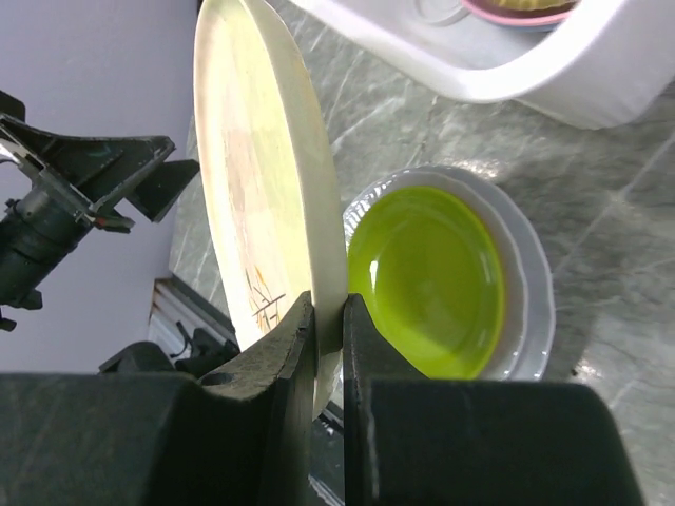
The Euclidean distance from the surface at <585, 150> to the surface at <614, 365> measures 14 centimeters.
The surface at <585, 150> appears at a camera distance of 27 centimeters.
By my estimate, the surface at <268, 467> is 6 centimeters from the camera.
From the lens, the surface at <498, 443> is about 3 centimeters away.
By my estimate, the surface at <659, 396> is 24 centimeters from the camera.
The Euclidean distance from the surface at <659, 396> to the surface at <330, 278> measures 23 centimeters.
